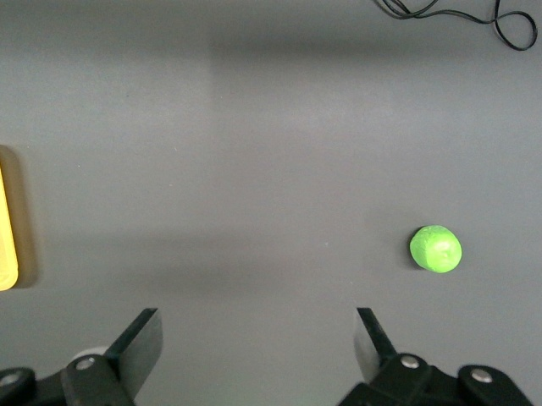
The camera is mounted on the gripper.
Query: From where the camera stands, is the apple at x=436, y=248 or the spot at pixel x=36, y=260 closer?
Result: the apple at x=436, y=248
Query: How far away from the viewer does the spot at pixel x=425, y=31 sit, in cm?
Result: about 51.7 cm
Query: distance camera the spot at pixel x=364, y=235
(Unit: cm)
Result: about 57.6 cm
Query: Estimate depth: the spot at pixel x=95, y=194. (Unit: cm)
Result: about 57.4 cm
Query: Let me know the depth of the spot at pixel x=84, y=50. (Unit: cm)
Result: about 53.3 cm
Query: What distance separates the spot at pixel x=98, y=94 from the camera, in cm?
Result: about 54.4 cm
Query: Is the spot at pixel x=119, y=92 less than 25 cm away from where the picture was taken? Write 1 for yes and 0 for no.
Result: 0
